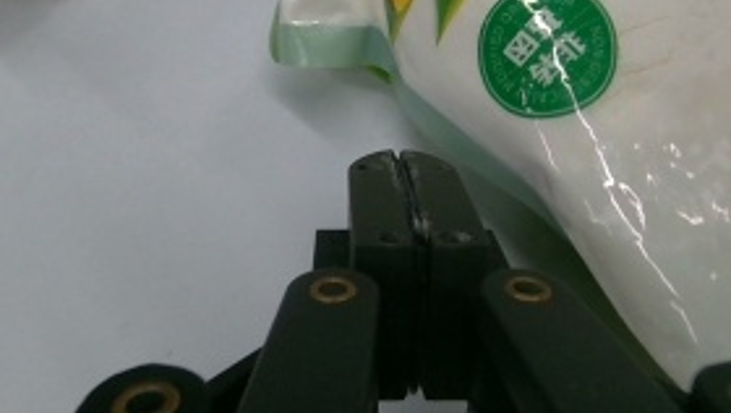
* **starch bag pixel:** (648, 37)
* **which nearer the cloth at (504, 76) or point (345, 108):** No cloth in view
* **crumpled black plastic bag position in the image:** Not in this picture
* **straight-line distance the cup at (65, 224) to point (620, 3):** Not in the image
